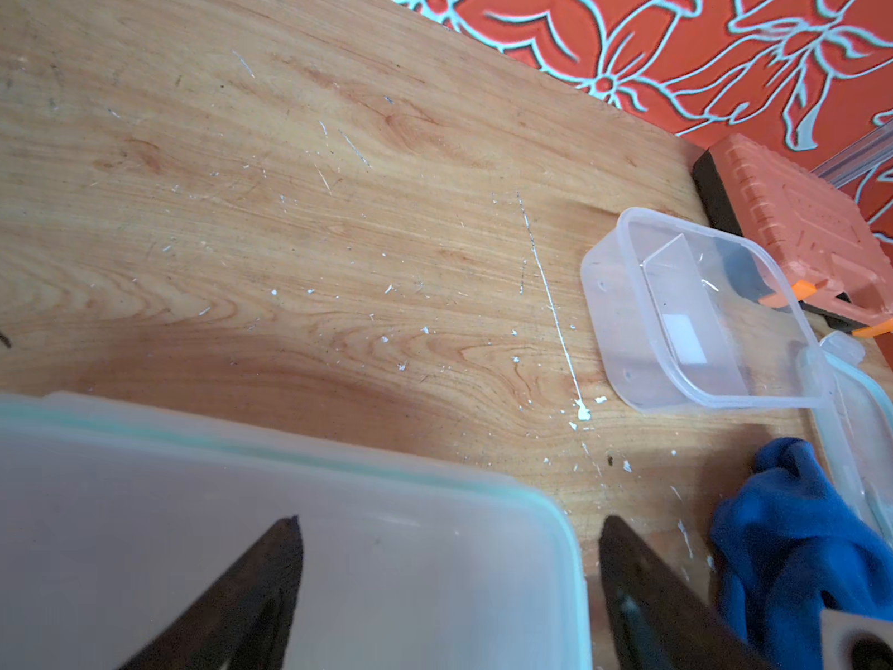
Question: to point at the blue cloth located at [809, 559] how must the gripper move in left right and up down
(Unit: cm) Return JSON. Positive means right and down.
Answer: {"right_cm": 20.8, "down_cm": 11.9}

Question: Should the TCP slide left or right to align with the lid located at [80, 510]? Return JSON.
Answer: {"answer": "left"}

